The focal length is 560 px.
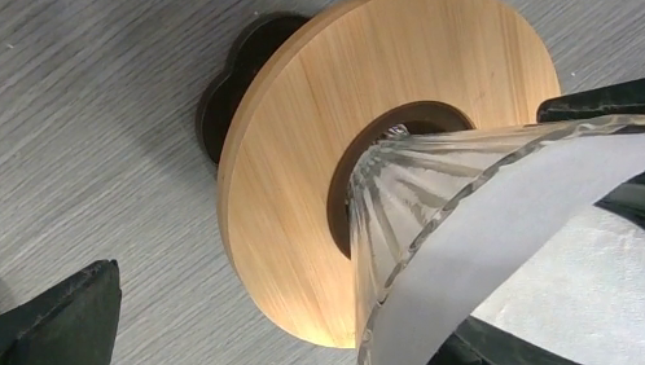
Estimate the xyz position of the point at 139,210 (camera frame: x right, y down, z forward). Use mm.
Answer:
(-82, 12, 241)

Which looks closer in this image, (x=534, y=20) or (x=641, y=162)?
(x=641, y=162)

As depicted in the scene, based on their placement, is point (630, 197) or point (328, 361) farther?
point (328, 361)

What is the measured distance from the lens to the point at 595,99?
0.14 m

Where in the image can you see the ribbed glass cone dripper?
[411, 198]

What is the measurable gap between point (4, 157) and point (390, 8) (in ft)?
0.51

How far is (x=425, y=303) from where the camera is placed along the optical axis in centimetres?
9.9

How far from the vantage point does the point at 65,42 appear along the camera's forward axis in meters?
0.20

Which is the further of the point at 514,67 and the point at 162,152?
the point at 162,152

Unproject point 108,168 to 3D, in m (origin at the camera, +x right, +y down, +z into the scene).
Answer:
(-0.091, -0.006, 0.228)

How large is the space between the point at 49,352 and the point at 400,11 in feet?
0.39

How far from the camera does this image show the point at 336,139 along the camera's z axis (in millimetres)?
160

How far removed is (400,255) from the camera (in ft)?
0.37

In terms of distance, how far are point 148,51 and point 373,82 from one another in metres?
0.11

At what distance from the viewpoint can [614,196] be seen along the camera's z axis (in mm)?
136

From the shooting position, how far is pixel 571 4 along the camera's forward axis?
30.8cm

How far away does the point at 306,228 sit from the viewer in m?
0.17

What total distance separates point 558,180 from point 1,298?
0.23 metres
